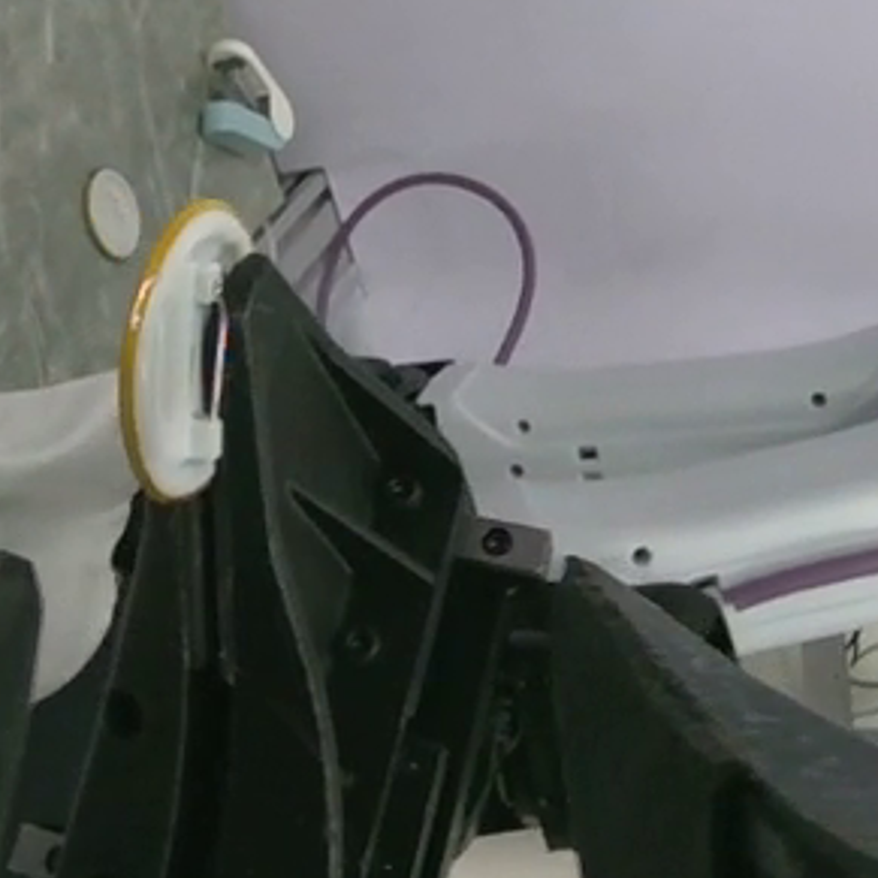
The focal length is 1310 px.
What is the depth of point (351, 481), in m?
0.226
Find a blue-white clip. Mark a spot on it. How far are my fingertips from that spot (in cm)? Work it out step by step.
Where the fingertips would meet: pixel (286, 578), depth ≈ 14.9 cm
Blue-white clip: pixel (248, 101), depth ≈ 71.8 cm
Forward = object depth - fingertip depth = 71.8 - 14.9 = 56.9 cm
Right of the fingertips ≈ -4.4 cm
Down from the fingertips ≈ -19.6 cm
Distance = sqrt(forward^2 + right^2 + down^2) = sqrt(56.9^2 + (-4.4)^2 + (-19.6)^2) = 60.3 cm
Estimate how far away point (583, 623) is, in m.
0.129
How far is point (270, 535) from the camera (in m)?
0.198
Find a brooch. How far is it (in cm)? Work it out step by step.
Location: (176, 348)
Edges: (154, 500), (204, 200)
Size in the image = sqrt((204 - 154)^2 + (500 - 200)^2) = 304 px
Real size ≈ 4.4 cm
Distance from the camera = focal length * real size / size in the image = 1310 * 4.4 / 304 = 19.0 cm
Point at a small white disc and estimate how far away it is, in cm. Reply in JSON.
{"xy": [110, 212], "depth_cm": 60.2}
